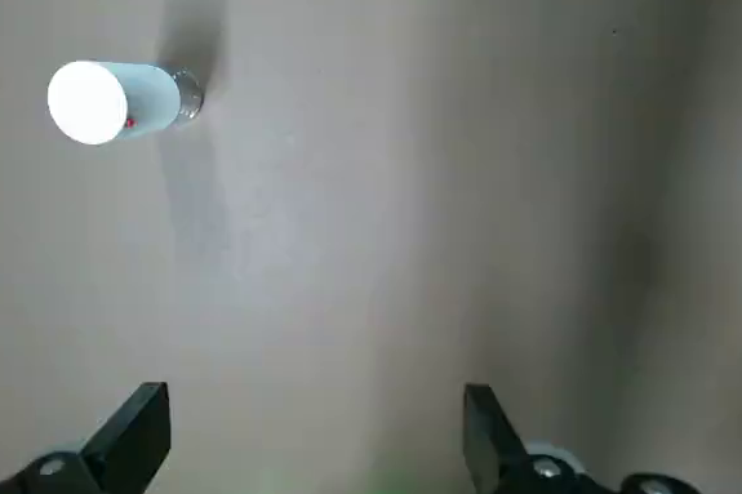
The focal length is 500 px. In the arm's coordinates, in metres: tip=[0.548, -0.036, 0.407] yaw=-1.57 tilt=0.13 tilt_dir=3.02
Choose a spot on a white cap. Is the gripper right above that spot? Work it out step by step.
White cap: at (84, 96)
Going straight down, the gripper lands at: (351, 181)
Gap right in the picture ≈ -0.190 m
Gap up in the picture ≈ 0.092 m
Picture right, in the arm's axes = (cos(yaw), sin(yaw)) = (cos(-1.57), sin(-1.57)) = (0.001, -1.000)
Picture up, in the arm's axes = (-sin(yaw), cos(yaw)) = (1.000, 0.001)
Move = gap right × picture right + gap up × picture up = -0.190 × (0.001, -1.000) + 0.092 × (1.000, 0.001) = (0.092, 0.190) m
Target = tip + move = (0.548, -0.036) + (0.092, 0.190) = (0.640, 0.154) m
Length of the move = √(0.092² + 0.190²) = 0.211 m
Lined up (within 0.02 m)? 0.211 ≥ 0.02, so no
